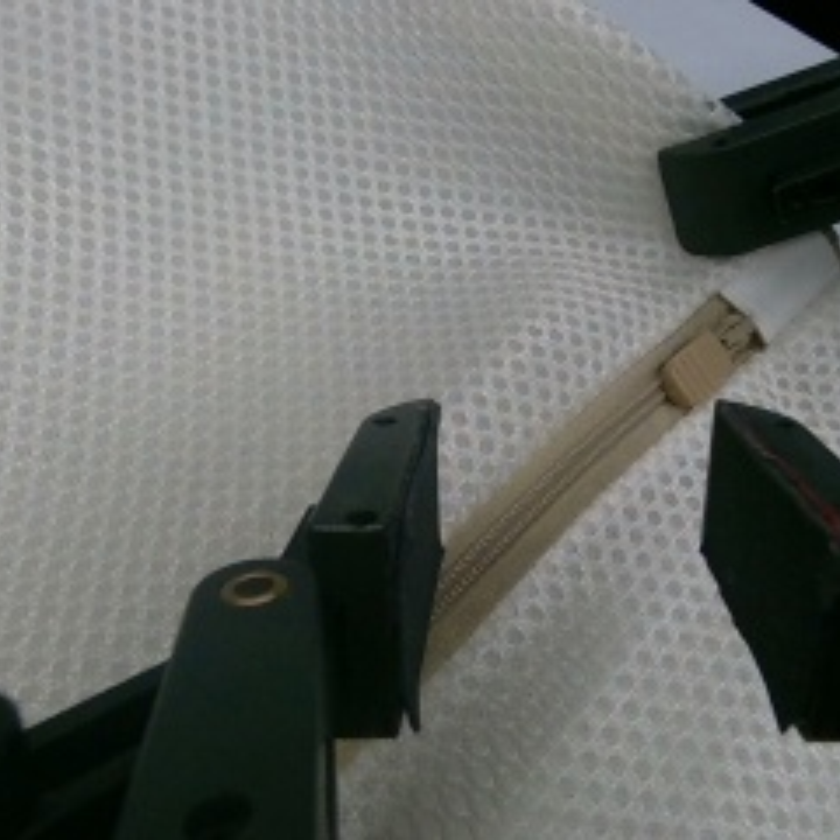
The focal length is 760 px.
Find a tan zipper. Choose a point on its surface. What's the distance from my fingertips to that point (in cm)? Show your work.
Where the fingertips would meet: at (569, 463), depth: about 11.2 cm
Tan zipper: at (582, 463), depth: about 15.3 cm
Ahead = object depth - fingertip depth = 15.3 - 11.2 = 4.1 cm
Right of the fingertips: about 0.7 cm
Down from the fingertips: about 0.3 cm
Straight-line distance = sqrt(ahead^2 + right^2 + down^2) = sqrt(4.1^2 + 0.7^2 + 0.3^2) = 4.2 cm
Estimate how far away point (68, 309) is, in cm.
15.6
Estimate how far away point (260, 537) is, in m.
0.137
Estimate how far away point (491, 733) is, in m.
0.134
